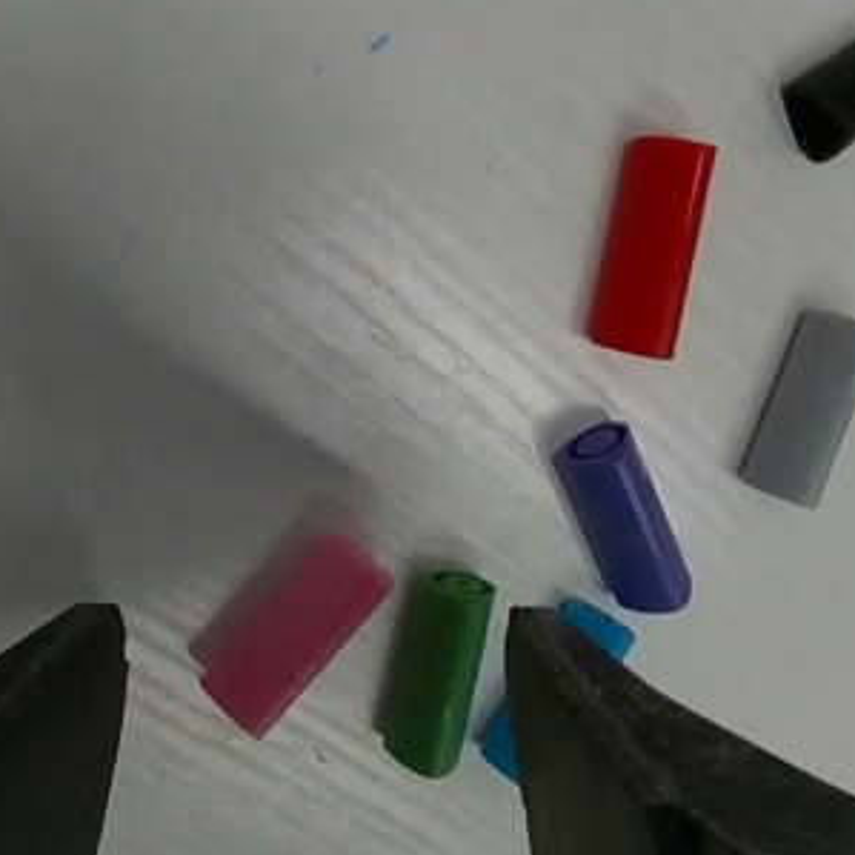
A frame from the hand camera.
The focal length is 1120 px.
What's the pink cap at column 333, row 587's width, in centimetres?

1.4 cm

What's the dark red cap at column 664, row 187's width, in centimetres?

1.2 cm

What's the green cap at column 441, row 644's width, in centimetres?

1.3 cm

